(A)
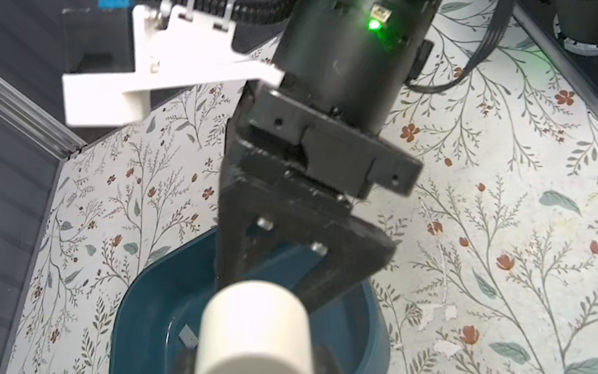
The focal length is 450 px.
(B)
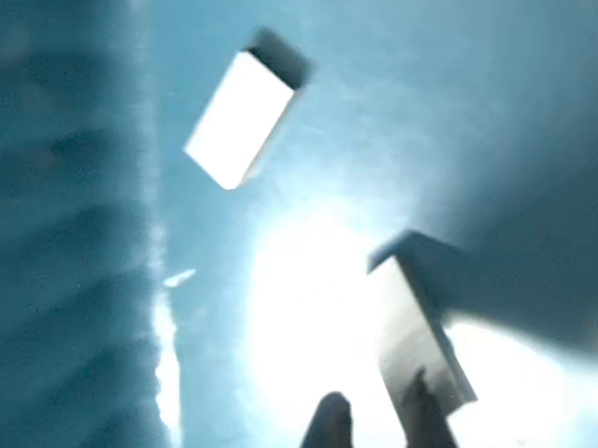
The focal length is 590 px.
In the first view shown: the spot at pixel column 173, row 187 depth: 23.3 inches.
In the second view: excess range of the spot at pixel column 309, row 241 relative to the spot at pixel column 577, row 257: 0.9 inches.
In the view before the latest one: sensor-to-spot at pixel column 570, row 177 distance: 14.6 inches.
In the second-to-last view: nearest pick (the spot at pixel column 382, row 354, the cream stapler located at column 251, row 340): The cream stapler located at column 251, row 340.
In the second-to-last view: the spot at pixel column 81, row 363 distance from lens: 20.6 inches.
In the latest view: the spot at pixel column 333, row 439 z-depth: 3.5 inches.
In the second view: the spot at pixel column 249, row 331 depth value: 5.4 inches.
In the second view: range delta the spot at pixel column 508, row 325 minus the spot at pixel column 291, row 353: -1.0 inches.
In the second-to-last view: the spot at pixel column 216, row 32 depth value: 7.0 inches.
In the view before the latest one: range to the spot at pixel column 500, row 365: 13.4 inches.
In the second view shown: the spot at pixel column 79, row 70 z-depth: 4.8 inches.
